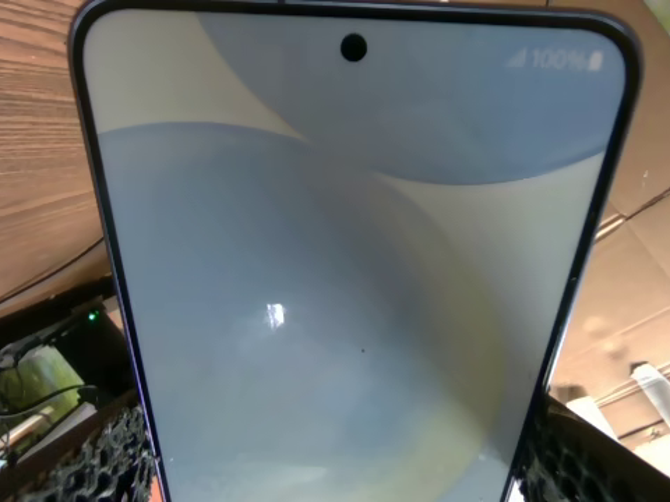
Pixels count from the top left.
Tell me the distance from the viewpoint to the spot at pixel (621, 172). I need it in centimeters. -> It's roughly 80.1 centimeters from the lens.
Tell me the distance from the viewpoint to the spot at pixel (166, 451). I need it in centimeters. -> It's roughly 9.1 centimeters from the lens.
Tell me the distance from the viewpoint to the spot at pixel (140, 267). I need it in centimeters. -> It's roughly 7.3 centimeters from the lens.
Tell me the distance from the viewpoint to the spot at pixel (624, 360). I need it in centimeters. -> It's roughly 89.1 centimeters from the lens.
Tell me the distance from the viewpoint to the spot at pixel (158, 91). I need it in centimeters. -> It's roughly 6.1 centimeters from the lens.
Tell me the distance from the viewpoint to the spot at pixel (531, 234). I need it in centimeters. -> It's roughly 6.7 centimeters from the lens.
